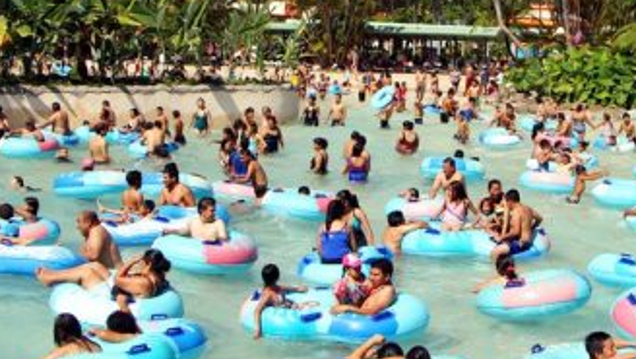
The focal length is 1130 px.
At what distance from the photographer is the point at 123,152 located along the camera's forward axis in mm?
21648

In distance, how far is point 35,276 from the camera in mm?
12097

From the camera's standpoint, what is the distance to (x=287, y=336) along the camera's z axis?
10280 mm

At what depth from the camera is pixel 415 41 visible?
5333 centimetres

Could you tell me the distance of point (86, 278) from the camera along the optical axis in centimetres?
1075

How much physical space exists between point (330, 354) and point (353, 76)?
100 ft

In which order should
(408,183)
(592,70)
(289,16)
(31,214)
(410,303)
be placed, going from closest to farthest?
(410,303) → (31,214) → (408,183) → (592,70) → (289,16)

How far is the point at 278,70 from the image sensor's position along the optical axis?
3330 cm

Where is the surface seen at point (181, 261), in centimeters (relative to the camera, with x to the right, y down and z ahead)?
(-146, 88, 1257)

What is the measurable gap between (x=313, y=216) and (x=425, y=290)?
3441 mm

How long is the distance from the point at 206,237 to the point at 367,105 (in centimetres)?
2032

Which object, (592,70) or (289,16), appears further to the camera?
(289,16)

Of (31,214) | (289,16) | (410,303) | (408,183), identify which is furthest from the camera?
(289,16)

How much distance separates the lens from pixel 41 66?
2681cm

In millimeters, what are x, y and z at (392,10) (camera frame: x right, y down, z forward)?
(3478, -7894, 52711)

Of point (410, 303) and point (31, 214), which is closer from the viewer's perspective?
point (410, 303)

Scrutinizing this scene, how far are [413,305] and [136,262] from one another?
8.31 ft

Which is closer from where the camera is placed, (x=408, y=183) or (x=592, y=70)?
(x=408, y=183)

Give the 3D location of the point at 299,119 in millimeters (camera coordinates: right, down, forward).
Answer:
(-458, -1557, 29507)

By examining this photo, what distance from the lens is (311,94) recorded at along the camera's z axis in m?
28.8

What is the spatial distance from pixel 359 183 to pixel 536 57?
18.1 metres

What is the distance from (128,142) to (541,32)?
20747 mm

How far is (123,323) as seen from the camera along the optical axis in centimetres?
898
